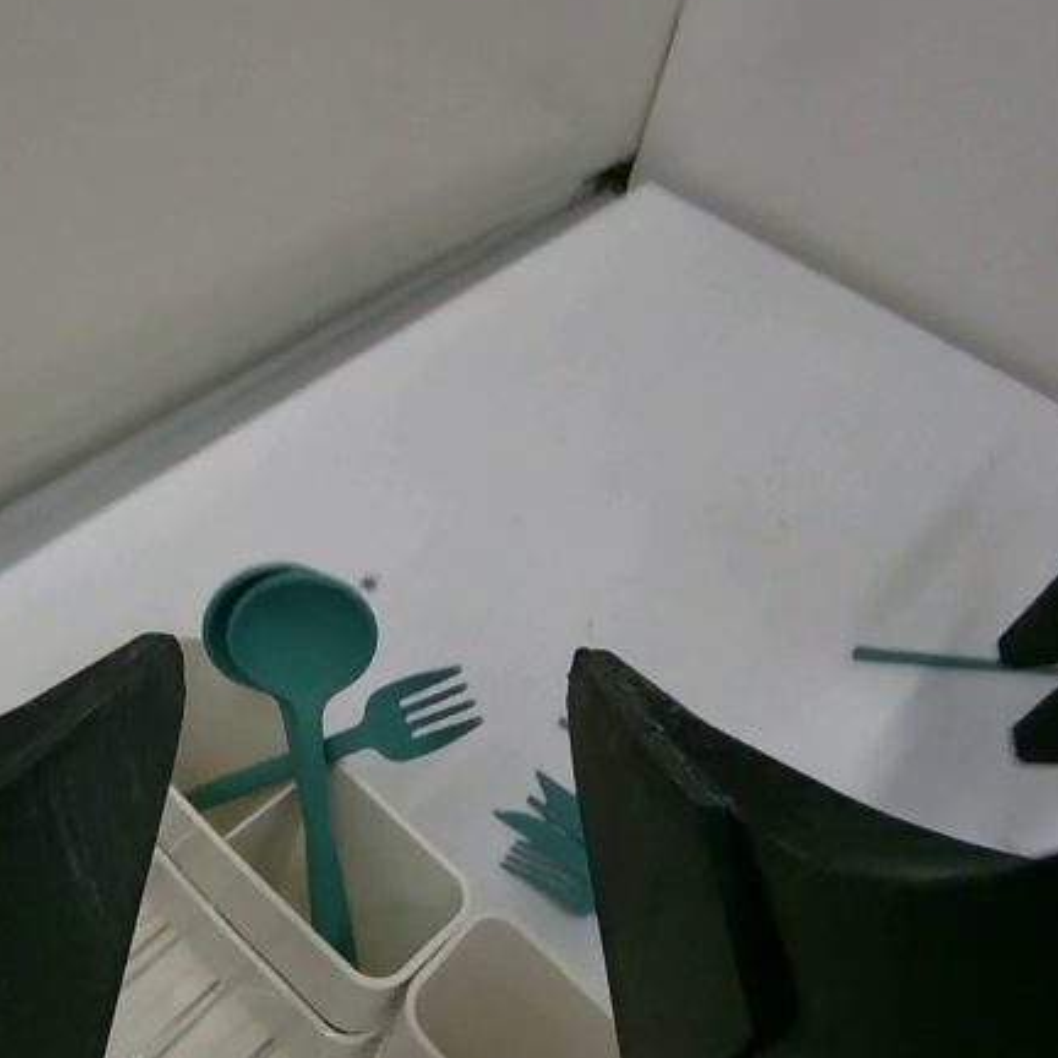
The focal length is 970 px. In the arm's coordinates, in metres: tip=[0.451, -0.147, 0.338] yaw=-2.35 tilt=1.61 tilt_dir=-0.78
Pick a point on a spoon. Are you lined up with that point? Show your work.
Spoon: at (302, 633)
Spot straight below the gripper: (335, 979)
Error right in the image ≈ -0.015 m
Error up in the image ≈ 0.076 m
Image right, in the arm's axes = (cos(yaw), sin(yaw)) = (cos(-2.35), sin(-2.35)) = (-0.703, -0.711)
Image up, in the arm's axes = (-sin(yaw), cos(yaw)) = (0.711, -0.703)
Move = error right · image right + error up · image up = -0.015 · (-0.703, -0.711) + 0.076 · (0.711, -0.703) = (0.065, -0.043) m
Target = tip + move = (0.451, -0.147) + (0.065, -0.043) = (0.516, -0.190) m
Distance to move = √(0.065² + (-0.043)²) = 0.078 m
Lined up (within 0.02 m)? 0.078 ≥ 0.02, so no
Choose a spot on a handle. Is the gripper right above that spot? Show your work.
Handle: at (302, 721)
Spot straight below the gripper: (335, 979)
Error right in the image ≈ -0.014 m
Error up in the image ≈ 0.062 m
Image right, in the arm's axes = (cos(yaw), sin(yaw)) = (cos(-2.35), sin(-2.35)) = (-0.703, -0.711)
Image up, in the arm's axes = (-sin(yaw), cos(yaw)) = (0.711, -0.703)
Move = error right · image right + error up · image up = -0.014 · (-0.703, -0.711) + 0.062 · (0.711, -0.703) = (0.054, -0.034) m
Target = tip + move = (0.451, -0.147) + (0.054, -0.034) = (0.505, -0.181) m
Distance to move = √(0.054² + (-0.034)²) = 0.064 m
Lined up (within 0.02 m)? 0.064 ≥ 0.02, so no
